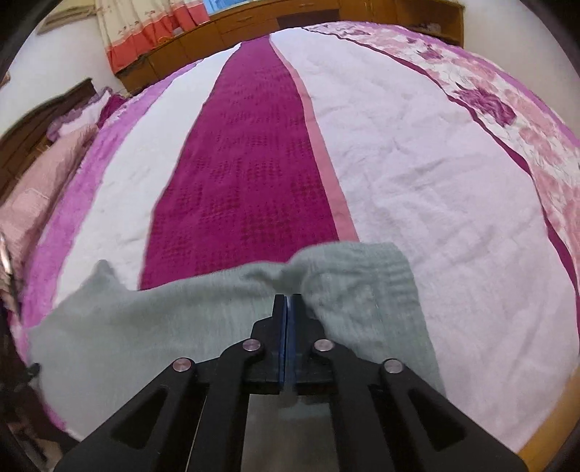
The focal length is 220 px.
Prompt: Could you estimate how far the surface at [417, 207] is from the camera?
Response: ~13.7 cm

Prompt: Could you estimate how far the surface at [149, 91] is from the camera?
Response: ~85.6 cm

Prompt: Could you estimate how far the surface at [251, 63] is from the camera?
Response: ~45.8 cm

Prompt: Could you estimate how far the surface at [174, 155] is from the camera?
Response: ~27.2 cm

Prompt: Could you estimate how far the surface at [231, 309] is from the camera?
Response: ~13.2 cm

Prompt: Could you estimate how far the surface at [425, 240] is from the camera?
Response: ~12.5 cm

